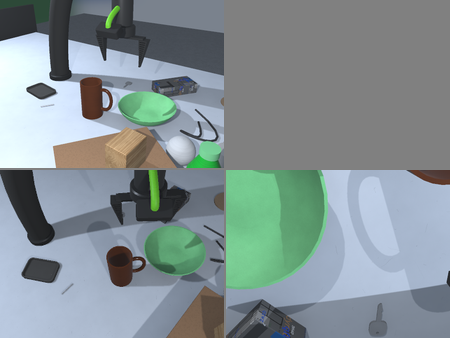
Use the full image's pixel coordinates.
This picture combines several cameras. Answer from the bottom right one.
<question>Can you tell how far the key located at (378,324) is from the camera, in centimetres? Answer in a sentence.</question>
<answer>From where the picture was taken, the key located at (378,324) is about 33.6 cm away.</answer>
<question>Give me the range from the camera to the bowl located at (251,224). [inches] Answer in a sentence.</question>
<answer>Relative to the camera, the bowl located at (251,224) sits at a depth of 10.5 in.</answer>
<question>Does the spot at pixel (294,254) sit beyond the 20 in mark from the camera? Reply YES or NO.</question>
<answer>NO</answer>
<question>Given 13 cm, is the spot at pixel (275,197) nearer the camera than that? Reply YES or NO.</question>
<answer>NO</answer>
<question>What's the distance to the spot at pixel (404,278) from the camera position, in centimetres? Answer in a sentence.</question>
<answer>Looking through the camera, the spot at pixel (404,278) is about 31.0 cm away.</answer>
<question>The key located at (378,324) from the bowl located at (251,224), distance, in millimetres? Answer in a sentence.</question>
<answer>From the key located at (378,324) to the bowl located at (251,224) it is 201 mm.</answer>
